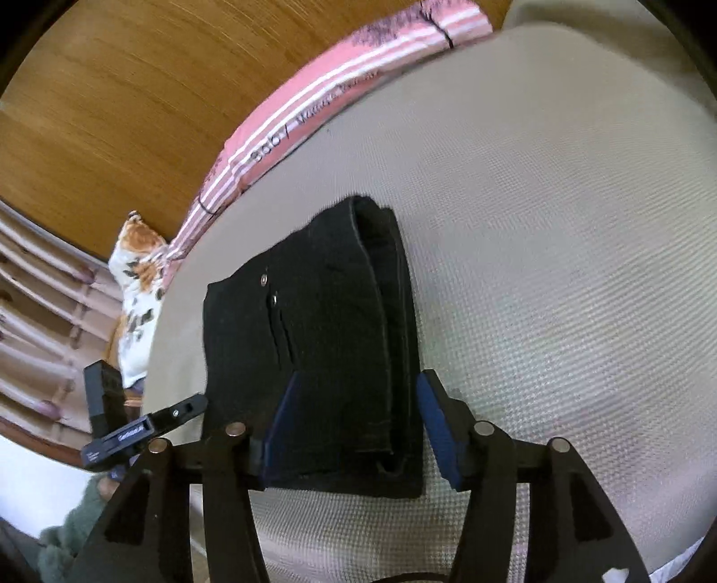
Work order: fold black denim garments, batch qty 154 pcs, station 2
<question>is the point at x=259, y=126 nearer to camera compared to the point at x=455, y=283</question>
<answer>No</answer>
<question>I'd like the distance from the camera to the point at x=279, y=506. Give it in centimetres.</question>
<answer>Roughly 16.6 centimeters</answer>
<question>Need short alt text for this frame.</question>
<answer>Gripper over folded black garment</answer>
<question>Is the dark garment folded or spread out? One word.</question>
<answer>Folded</answer>
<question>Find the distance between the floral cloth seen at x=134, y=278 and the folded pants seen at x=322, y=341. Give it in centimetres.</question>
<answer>Roughly 107.6 centimeters</answer>
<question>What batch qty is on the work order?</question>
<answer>154 pcs</answer>
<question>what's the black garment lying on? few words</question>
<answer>a light grey-beige textured surface</answer>
